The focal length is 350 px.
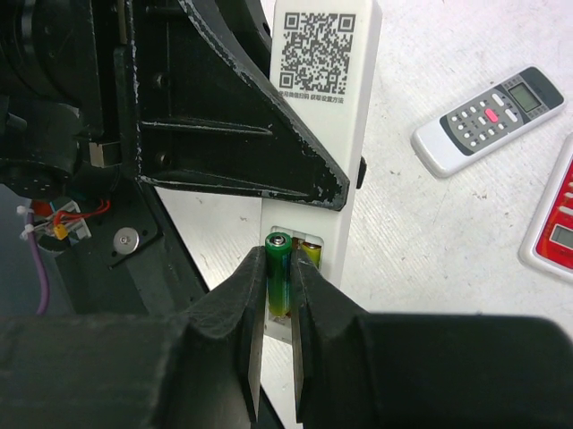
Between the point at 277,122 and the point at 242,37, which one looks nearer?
the point at 277,122

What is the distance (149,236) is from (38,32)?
245 mm

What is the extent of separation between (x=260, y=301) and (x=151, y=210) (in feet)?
0.987

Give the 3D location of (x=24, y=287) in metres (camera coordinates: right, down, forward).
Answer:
(-0.291, 0.083, 0.389)

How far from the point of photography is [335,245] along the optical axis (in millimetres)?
140

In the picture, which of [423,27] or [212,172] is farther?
[423,27]

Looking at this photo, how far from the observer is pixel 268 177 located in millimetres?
134

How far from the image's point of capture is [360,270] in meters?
0.329

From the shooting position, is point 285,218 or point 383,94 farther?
point 383,94

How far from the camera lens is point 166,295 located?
0.357 metres

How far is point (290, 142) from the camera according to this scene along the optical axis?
12.7 cm

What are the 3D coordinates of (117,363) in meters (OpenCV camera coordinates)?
(-0.015, 0.013, 0.031)

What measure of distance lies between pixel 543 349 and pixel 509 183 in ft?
1.127

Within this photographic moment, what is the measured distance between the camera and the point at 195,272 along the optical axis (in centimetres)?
35.9

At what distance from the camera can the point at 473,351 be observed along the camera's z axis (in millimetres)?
32

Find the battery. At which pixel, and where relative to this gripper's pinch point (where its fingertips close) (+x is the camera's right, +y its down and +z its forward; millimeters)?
[278,284], offset (1, 11, -3)

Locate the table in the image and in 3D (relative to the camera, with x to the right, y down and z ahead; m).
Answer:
(430, 241), at (0.134, 0.026, 0.322)

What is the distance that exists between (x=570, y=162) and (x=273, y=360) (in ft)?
1.033

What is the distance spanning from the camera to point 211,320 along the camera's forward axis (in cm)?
7.5
